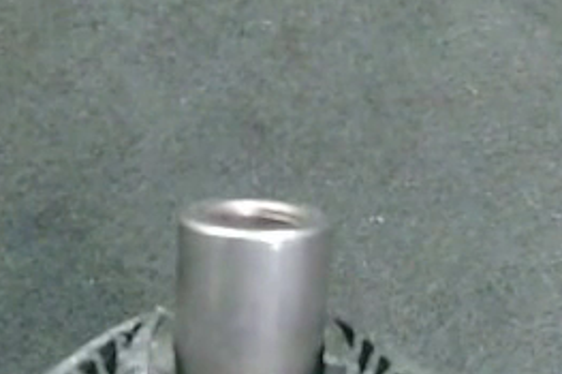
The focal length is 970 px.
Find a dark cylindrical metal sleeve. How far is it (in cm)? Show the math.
Pixel: (253, 289)
Edges: (177, 350), (321, 364)
Apparent size = √((321 - 177)² + (364 - 350)²) = 145 px
Physical size ≈ 1.8 cm
Depth = focal length · physical size / apparent size = 970 · 1.8 / 145 = 12.0 cm
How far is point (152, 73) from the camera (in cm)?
20.9
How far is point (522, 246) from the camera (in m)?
0.19
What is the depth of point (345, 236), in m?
0.20
